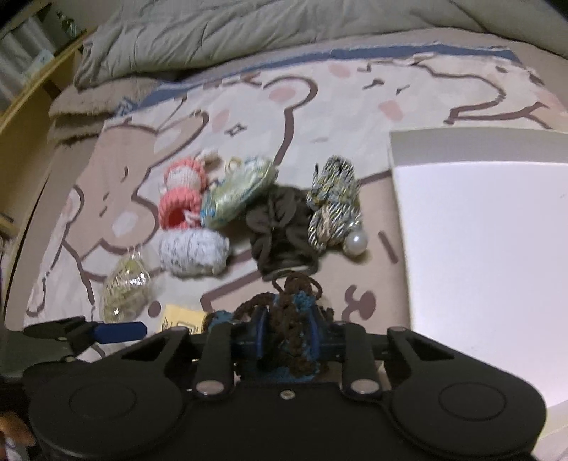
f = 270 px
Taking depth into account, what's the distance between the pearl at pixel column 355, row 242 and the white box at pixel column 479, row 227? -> 12.2 centimeters
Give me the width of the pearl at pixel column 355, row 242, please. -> 2.3 centimeters
